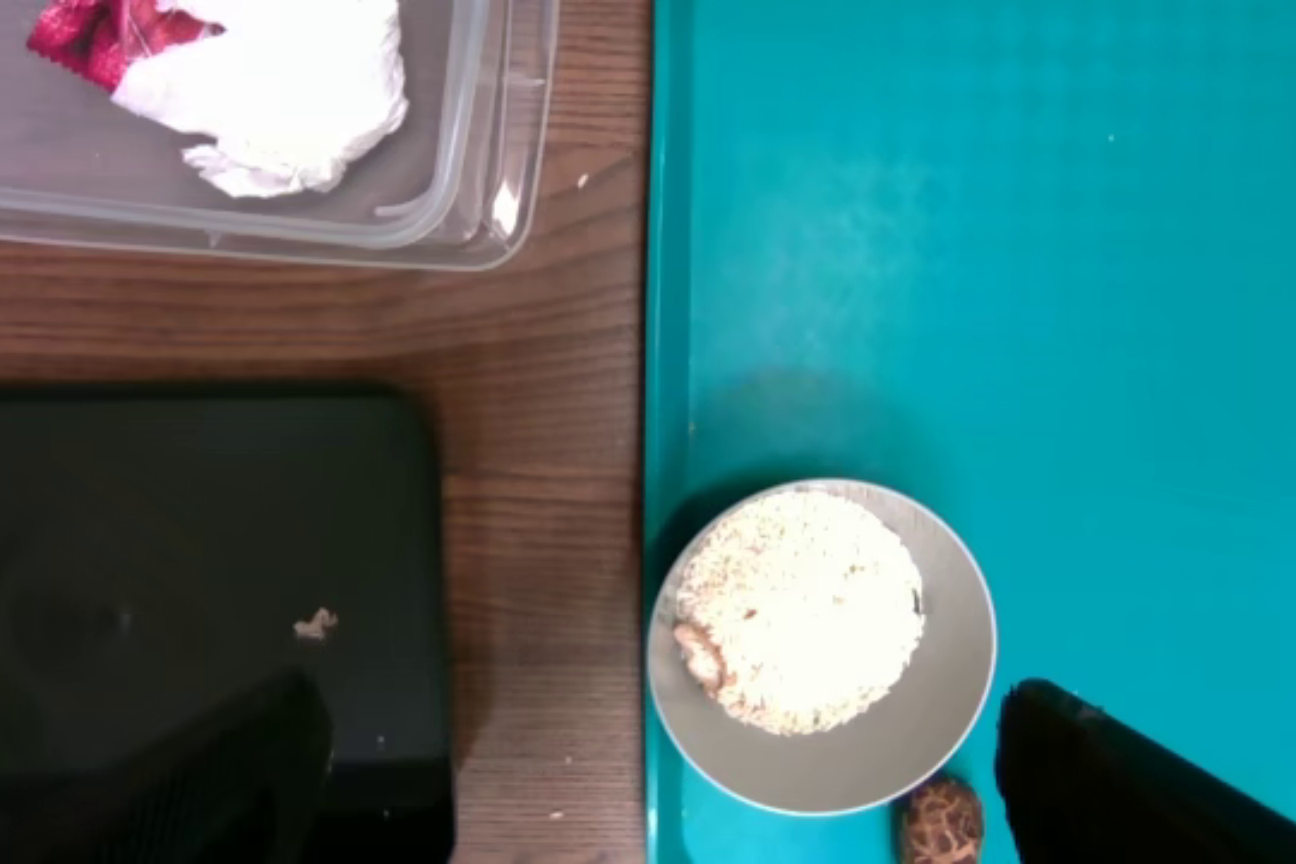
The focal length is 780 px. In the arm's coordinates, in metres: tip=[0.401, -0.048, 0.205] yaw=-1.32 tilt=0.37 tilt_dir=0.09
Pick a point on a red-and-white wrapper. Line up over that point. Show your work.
Red-and-white wrapper: pixel (234, 58)
Going straight down, the gripper lands at: (631, 471)
Error right in the image ≈ -0.121 m
Error up in the image ≈ 0.131 m
Image right, in the arm's axes = (cos(yaw), sin(yaw)) = (cos(-1.32), sin(-1.32)) = (0.248, -0.969)
Image up, in the arm's axes = (-sin(yaw), cos(yaw)) = (0.969, 0.248)
Move = error right * image right + error up * image up = -0.121 * (0.248, -0.969) + 0.131 * (0.969, 0.248) = (0.097, 0.150) m
Target = tip + move = (0.401, -0.048) + (0.097, 0.150) = (0.498, 0.102) m
Length of the move = sqrt(0.097^2 + 0.150^2) = 0.179 m
Lined up to begin with (within 0.02 m)? 0.179 >= 0.02, so no
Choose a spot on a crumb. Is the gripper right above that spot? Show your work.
Crumb: pixel (315, 627)
Going straight down, the gripper lands at: (631, 471)
Error right in the image ≈ -0.122 m
Error up in the image ≈ -0.061 m
Image right, in the arm's axes = (cos(yaw), sin(yaw)) = (cos(-1.32), sin(-1.32)) = (0.248, -0.969)
Image up, in the arm's axes = (-sin(yaw), cos(yaw)) = (0.969, 0.248)
Move = error right * image right + error up * image up = -0.122 * (0.248, -0.969) + (-0.061) * (0.969, 0.248) = (-0.089, 0.103) m
Target = tip + move = (0.401, -0.048) + (-0.089, 0.103) = (0.312, 0.055) m
Length of the move = sqrt((-0.089)^2 + 0.103^2) = 0.136 m
Lined up (within 0.02 m)? 0.136 >= 0.02, so no
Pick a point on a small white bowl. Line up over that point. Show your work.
Small white bowl: pixel (822, 646)
Going straight down, the gripper lands at: (631, 471)
Error right in the image ≈ 0.072 m
Error up in the image ≈ -0.065 m
Image right, in the arm's axes = (cos(yaw), sin(yaw)) = (cos(-1.32), sin(-1.32)) = (0.248, -0.969)
Image up, in the arm's axes = (-sin(yaw), cos(yaw)) = (0.969, 0.248)
Move = error right * image right + error up * image up = 0.072 * (0.248, -0.969) + (-0.065) * (0.969, 0.248) = (-0.045, -0.086) m
Target = tip + move = (0.401, -0.048) + (-0.045, -0.086) = (0.356, -0.134) m
Length of the move = sqrt((-0.045)^2 + (-0.086)^2) = 0.097 m
Lined up to begin with (within 0.02 m)? 0.097 >= 0.02, so no
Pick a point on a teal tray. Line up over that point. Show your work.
Teal tray: pixel (1050, 286)
Going straight down, the gripper lands at: (631, 471)
Error right in the image ≈ 0.162 m
Error up in the image ≈ 0.073 m
Image right, in the arm's axes = (cos(yaw), sin(yaw)) = (cos(-1.32), sin(-1.32)) = (0.248, -0.969)
Image up, in the arm's axes = (-sin(yaw), cos(yaw)) = (0.969, 0.248)
Move = error right * image right + error up * image up = 0.162 * (0.248, -0.969) + 0.073 * (0.969, 0.248) = (0.111, -0.139) m
Target = tip + move = (0.401, -0.048) + (0.111, -0.139) = (0.512, -0.187) m
Length of the move = sqrt(0.111^2 + (-0.139)^2) = 0.178 m
Lined up to begin with (within 0.02 m)? 0.178 >= 0.02, so no
